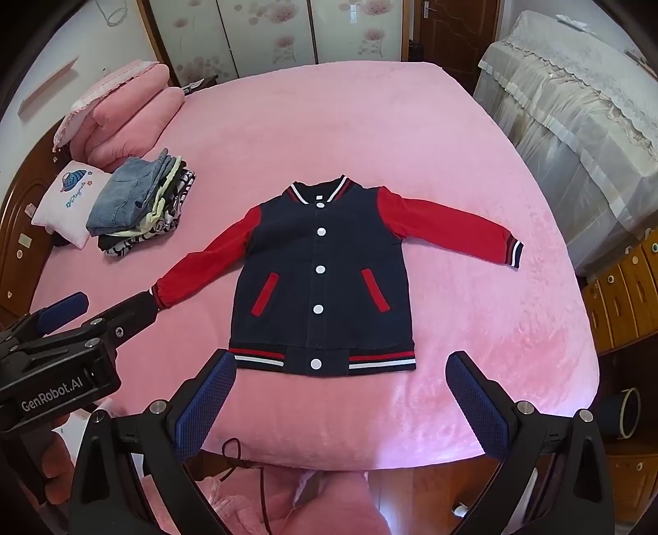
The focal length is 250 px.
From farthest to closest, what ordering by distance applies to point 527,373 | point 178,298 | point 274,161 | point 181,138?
point 181,138
point 274,161
point 178,298
point 527,373

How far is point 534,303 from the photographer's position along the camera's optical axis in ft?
1.406

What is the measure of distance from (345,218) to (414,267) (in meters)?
0.182

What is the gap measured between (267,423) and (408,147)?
0.778m

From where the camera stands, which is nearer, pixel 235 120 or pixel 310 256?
pixel 310 256

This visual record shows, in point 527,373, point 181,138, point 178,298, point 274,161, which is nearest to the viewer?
point 527,373

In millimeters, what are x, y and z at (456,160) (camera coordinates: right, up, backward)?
(351, 354, -623)

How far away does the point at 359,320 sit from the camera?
44.5cm

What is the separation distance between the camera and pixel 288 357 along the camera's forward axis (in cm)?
42.5

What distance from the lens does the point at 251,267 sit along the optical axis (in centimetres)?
50.6

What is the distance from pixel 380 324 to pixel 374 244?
6.61 inches

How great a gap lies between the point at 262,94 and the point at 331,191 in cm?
83.0

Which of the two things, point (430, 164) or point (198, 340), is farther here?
point (430, 164)

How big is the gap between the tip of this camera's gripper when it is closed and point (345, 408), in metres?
0.318

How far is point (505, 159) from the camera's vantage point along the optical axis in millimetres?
626

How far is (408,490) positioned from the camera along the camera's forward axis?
904 mm

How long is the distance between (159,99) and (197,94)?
1.030 feet

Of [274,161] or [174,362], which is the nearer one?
[174,362]

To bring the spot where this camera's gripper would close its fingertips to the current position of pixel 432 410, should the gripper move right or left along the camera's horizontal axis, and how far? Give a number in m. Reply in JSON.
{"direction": "right", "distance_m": 0.166}

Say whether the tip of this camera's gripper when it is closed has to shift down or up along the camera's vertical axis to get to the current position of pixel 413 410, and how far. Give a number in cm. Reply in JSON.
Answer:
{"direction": "down", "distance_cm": 18.5}

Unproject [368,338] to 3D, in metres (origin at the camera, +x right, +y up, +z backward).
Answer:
(0.056, -0.099, -0.430)

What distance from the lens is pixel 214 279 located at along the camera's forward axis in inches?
20.15

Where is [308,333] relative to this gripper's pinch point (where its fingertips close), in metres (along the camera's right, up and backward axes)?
(-0.051, -0.056, -0.311)

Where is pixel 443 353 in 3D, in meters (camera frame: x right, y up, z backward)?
(0.193, -0.131, -0.414)

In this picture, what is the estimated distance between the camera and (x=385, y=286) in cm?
47.2

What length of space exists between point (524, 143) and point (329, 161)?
4.587 feet

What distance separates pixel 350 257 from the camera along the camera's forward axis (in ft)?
1.652
